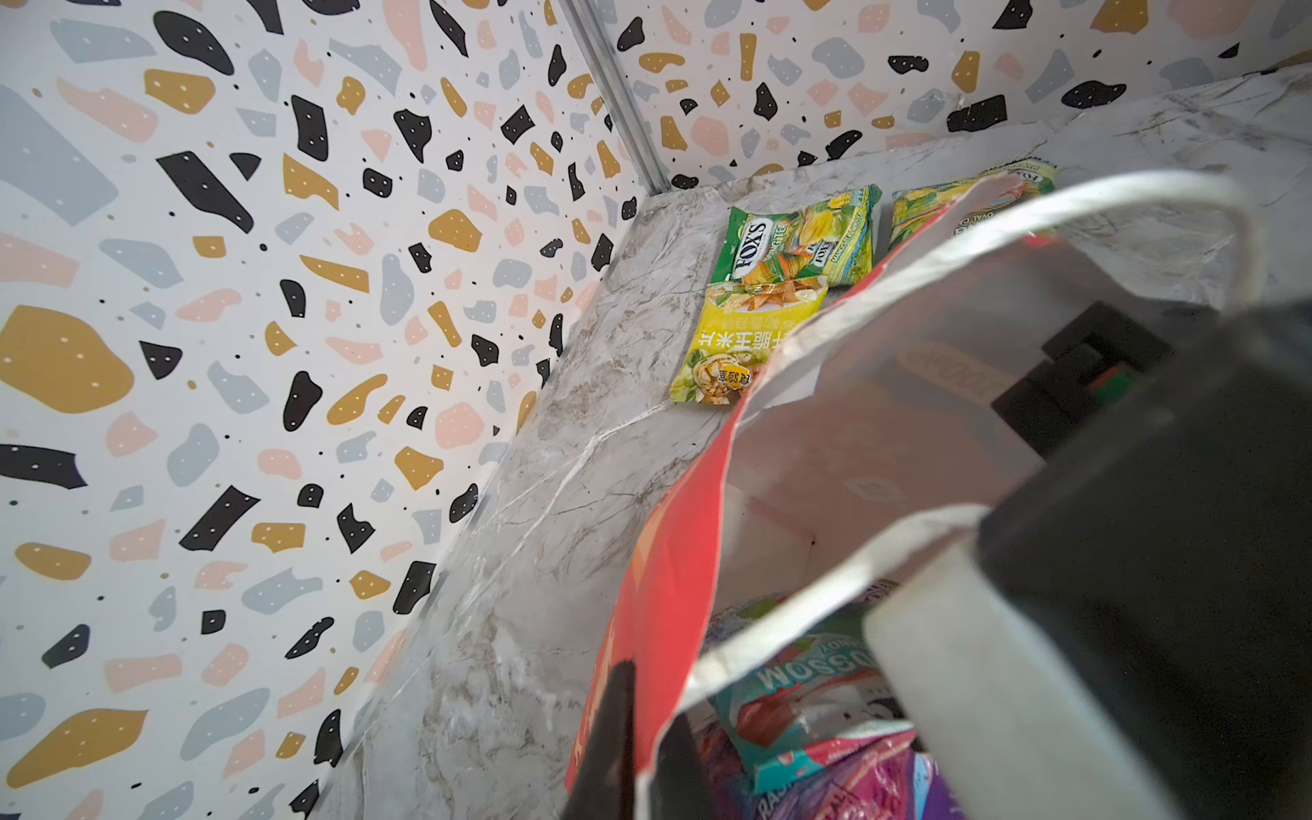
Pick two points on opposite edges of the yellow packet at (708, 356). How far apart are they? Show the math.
Actual size ≈ 15.3 cm
Opposite edges: (671, 398), (777, 283)
Size in the image = √((777 − 671)² + (398 − 283)²) = 156 px
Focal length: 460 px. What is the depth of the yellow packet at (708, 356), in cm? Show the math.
Distance = focal length × actual size / size in the image = 460 × 15.3 / 156 = 45.1 cm
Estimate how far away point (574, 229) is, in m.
0.655
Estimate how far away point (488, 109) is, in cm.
53.0
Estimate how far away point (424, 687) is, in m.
0.449
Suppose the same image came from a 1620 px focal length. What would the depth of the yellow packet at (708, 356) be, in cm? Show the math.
Distance = focal length × actual size / size in the image = 1620 × 15.3 / 156 = 158.9 cm
